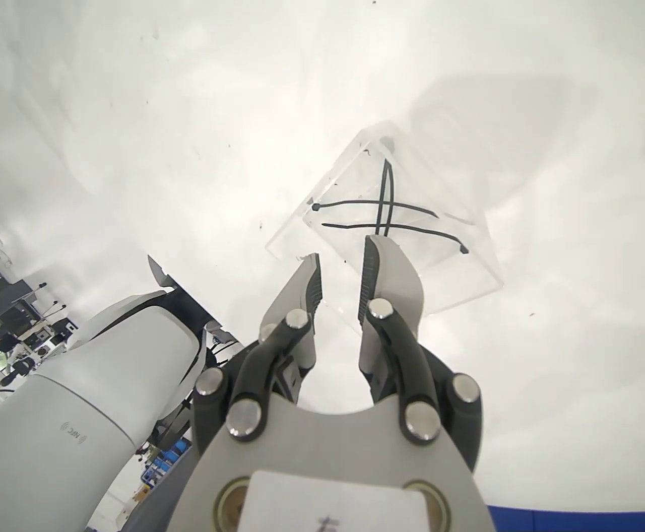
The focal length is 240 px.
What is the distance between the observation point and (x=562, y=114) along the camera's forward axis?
9.7 cm

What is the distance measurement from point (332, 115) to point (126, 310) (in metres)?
0.552

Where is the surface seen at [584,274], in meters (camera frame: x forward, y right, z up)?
(0.128, 0.142, -0.009)

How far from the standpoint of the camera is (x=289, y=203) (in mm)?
174

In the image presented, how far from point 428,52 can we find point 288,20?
7.1 cm

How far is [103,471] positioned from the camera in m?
0.319

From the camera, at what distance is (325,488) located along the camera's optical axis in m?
0.046

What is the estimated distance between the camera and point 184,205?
0.717ft

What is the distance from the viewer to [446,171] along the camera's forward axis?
126 millimetres

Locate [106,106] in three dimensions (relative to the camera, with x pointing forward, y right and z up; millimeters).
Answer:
(187, -193, 131)

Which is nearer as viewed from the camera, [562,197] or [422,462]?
[422,462]

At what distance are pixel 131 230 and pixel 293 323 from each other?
0.306 meters

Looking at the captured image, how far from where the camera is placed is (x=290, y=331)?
0.083 metres

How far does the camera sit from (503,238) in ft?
0.440

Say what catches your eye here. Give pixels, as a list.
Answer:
- clear tray [444,278]

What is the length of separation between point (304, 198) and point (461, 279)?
118mm

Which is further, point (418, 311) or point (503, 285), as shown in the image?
point (503, 285)
